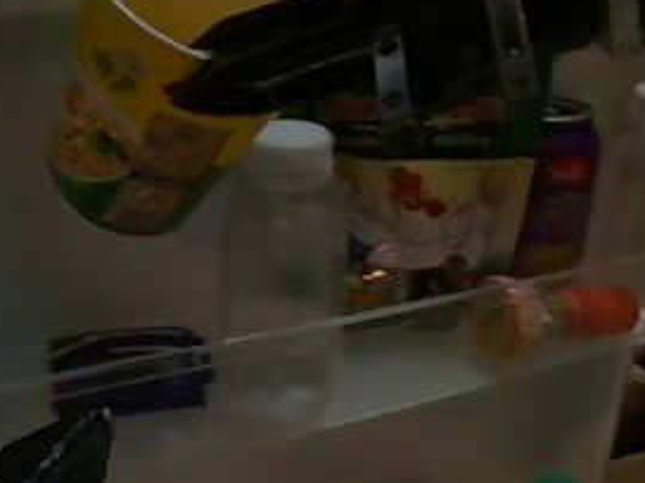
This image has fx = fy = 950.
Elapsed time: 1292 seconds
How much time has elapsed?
1292 seconds

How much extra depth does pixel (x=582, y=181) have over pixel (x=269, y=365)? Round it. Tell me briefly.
Just about 9 centimeters.

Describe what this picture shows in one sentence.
A dark gripper holds a tilted yellow and green container above a clear-fronted shelf that holds a clear bottle, a purple can, a food package and a few other items.

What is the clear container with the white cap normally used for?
It is normally used to hold liquids.

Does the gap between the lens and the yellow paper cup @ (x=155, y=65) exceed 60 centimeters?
No

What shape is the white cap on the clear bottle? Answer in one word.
Cylindrical

